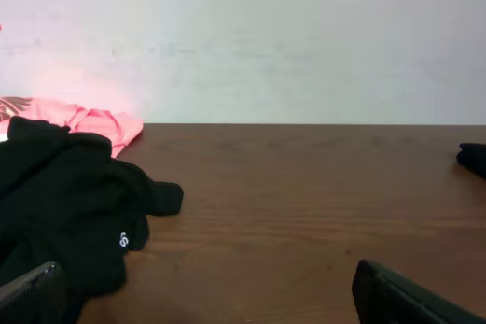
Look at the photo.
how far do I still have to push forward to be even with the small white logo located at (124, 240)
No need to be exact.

Approximately 17 centimetres.

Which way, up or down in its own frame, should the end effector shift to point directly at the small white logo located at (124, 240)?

Down.

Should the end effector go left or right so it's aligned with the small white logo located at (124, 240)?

Left.

